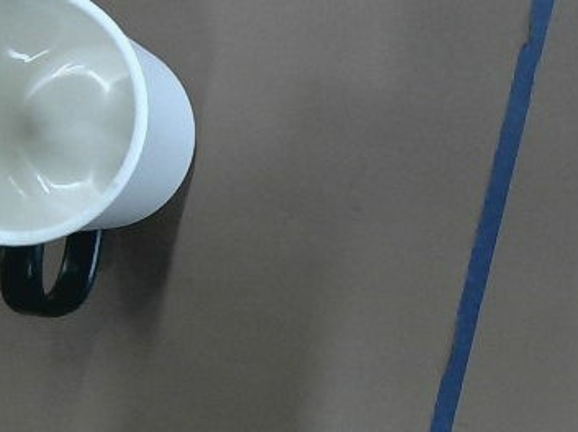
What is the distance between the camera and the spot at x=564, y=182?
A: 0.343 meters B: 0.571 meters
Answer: A
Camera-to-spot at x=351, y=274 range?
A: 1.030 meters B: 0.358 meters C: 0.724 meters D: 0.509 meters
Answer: B
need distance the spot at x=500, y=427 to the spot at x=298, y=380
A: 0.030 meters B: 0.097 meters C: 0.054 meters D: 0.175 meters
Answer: B
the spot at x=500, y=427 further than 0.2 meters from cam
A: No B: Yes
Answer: B
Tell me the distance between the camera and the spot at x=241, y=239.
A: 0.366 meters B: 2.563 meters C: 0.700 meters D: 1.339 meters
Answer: A
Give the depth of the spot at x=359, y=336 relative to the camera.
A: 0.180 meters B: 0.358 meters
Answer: B
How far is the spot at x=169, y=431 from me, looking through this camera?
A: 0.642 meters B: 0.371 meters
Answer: B
